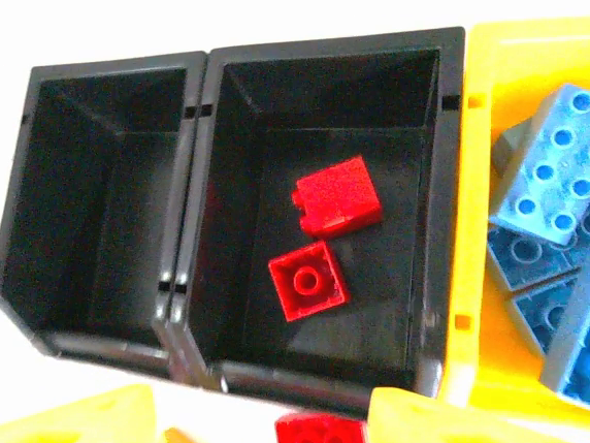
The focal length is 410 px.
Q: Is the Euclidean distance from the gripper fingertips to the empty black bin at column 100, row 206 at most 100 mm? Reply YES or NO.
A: NO
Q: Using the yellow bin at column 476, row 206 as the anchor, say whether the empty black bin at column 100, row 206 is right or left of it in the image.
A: left
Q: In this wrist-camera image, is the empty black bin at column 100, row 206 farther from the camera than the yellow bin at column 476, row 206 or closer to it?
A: farther
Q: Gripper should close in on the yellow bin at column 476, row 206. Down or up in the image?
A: up
